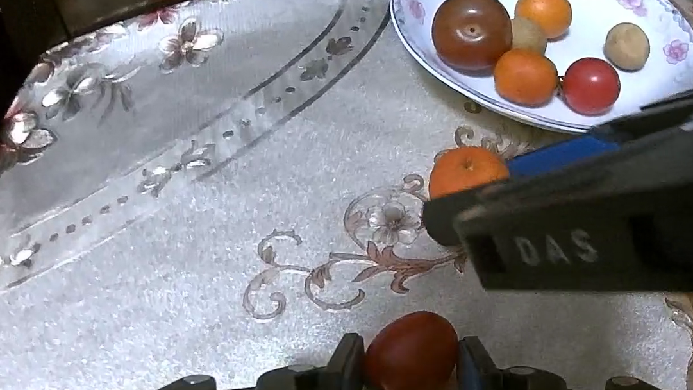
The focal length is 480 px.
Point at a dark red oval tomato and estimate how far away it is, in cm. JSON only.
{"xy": [411, 363], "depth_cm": 14.0}
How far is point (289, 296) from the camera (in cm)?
18.3
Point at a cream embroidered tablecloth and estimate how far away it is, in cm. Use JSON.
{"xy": [150, 253], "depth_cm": 18.8}
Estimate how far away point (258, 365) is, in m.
0.167
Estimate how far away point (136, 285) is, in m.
0.179
